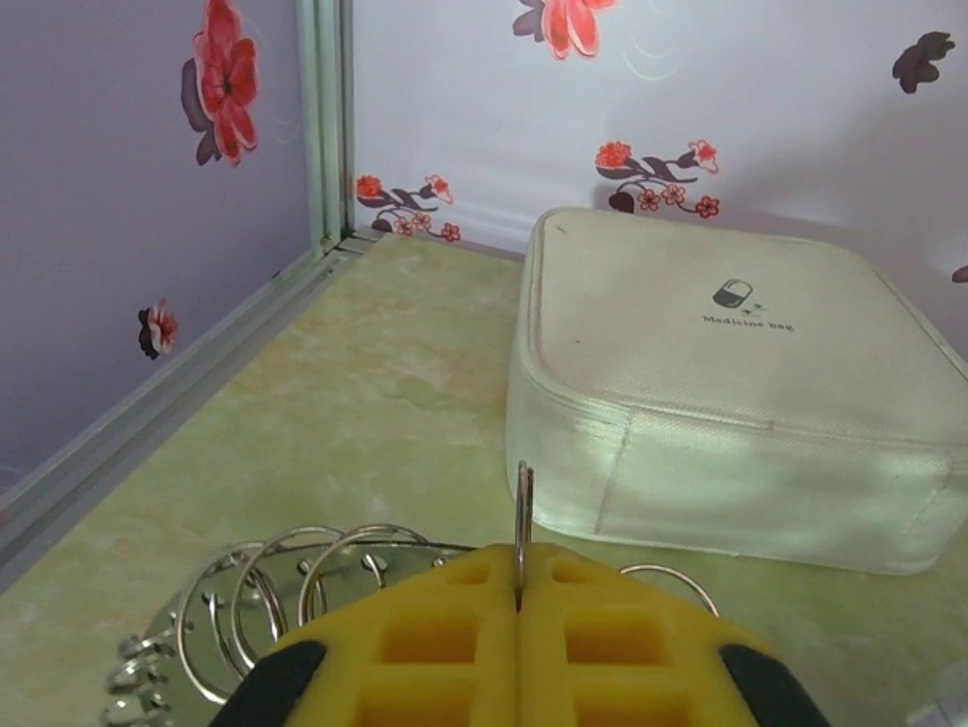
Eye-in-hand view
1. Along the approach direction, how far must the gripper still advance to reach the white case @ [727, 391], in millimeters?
approximately 190 mm
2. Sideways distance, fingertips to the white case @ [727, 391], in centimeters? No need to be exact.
10 cm to the right
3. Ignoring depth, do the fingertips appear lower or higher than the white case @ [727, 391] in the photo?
lower
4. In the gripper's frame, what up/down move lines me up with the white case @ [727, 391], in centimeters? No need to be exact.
10 cm down
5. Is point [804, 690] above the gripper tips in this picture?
no
